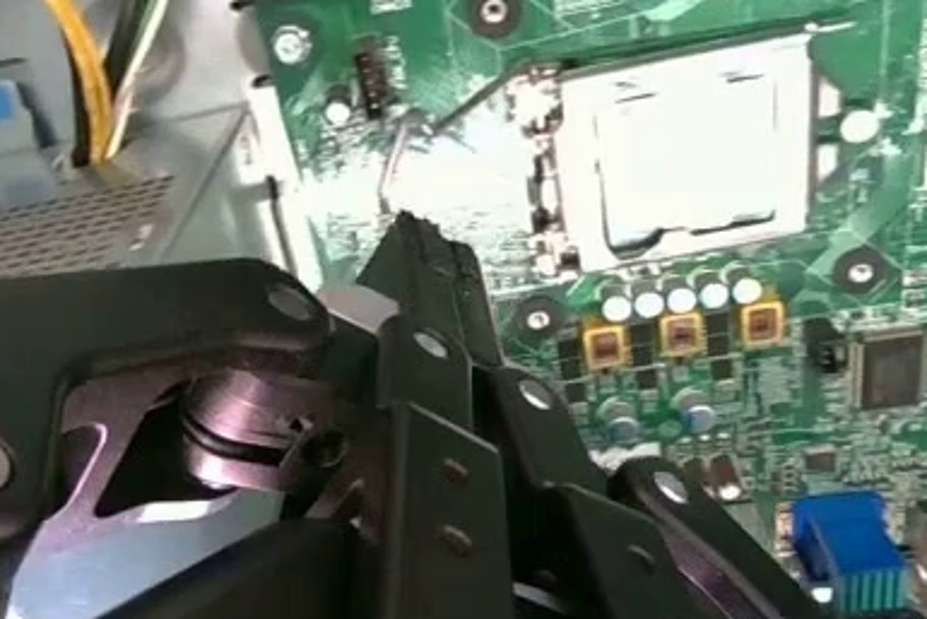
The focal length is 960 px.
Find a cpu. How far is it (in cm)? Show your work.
Position in the image: (697, 148)
Edges: (563, 176), (812, 131)
Size in the image = sqrt((812 - 563)**2 + (176 - 131)**2) = 253 px
Actual size ~ 5.3 cm
Distance from the camera = focal length * actual size / size in the image = 960 * 5.3 / 253 = 20.1 cm
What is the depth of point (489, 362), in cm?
13.4
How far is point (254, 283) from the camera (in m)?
0.114
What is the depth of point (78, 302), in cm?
9.5
